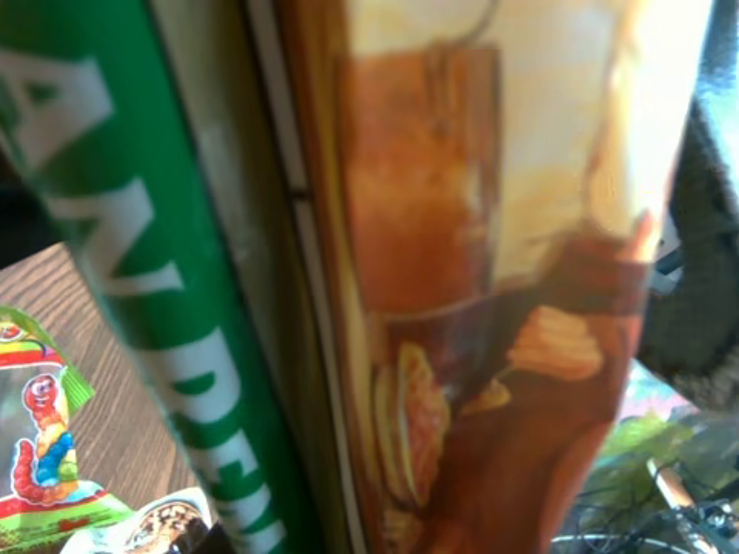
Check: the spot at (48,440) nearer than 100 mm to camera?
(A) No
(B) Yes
(A) No
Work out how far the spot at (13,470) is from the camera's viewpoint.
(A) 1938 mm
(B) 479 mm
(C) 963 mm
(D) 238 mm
(D) 238 mm
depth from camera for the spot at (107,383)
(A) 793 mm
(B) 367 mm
(B) 367 mm
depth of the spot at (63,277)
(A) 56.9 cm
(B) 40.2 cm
(B) 40.2 cm
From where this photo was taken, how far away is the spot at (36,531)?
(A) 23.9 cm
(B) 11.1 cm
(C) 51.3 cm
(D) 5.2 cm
(A) 23.9 cm
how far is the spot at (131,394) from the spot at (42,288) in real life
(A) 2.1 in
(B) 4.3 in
(B) 4.3 in
